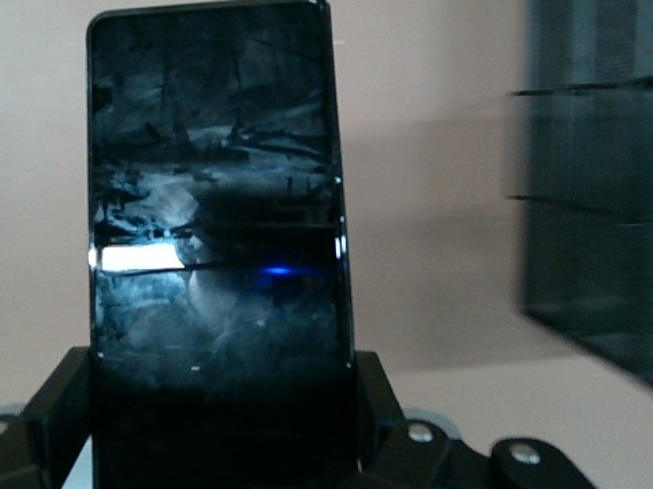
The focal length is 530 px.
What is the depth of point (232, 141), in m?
0.145
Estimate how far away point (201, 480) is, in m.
0.135
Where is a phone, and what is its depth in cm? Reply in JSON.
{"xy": [221, 327], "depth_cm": 14.0}
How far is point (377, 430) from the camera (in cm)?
11.7
